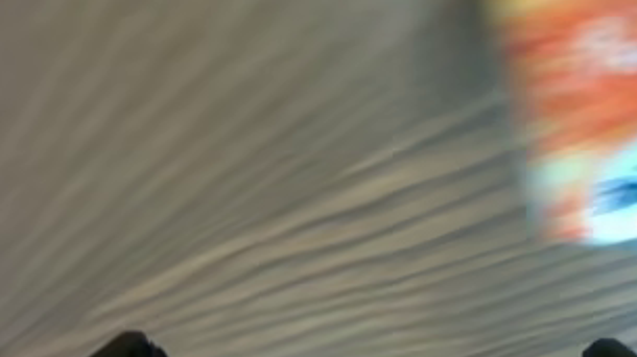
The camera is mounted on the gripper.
the depth at the spot at [420, 132]? (in millimeters) Number only.
174
the depth at the spot at [276, 117]? (in millimeters) Number only.
194
the depth at the spot at [199, 205]? (in millimeters) Number only.
232
the depth at the spot at [621, 36]? (in millimeters) Number only.
117
the depth at the spot at [216, 165]? (in millimeters) Number only.
217
the depth at the spot at [157, 155]? (in millimeters) Number only.
226
